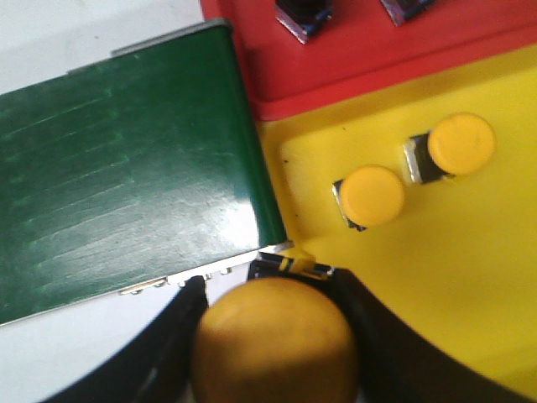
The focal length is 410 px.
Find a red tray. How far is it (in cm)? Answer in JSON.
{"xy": [361, 54], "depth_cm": 32.6}
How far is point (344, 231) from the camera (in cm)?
31.9
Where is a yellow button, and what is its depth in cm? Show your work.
Pixel: (461, 140)
Endpoints: (438, 166), (484, 120)
Span in pixels = √((484 - 438)² + (166 - 120)²) = 65 px
True span ≈ 3.6 cm
Distance = focal length × true span / span in pixels = 410 × 3.6 / 65 = 22.7 cm
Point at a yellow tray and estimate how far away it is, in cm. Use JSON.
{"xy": [451, 264], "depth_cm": 31.1}
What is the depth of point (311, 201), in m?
0.322
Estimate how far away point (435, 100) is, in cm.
31.9
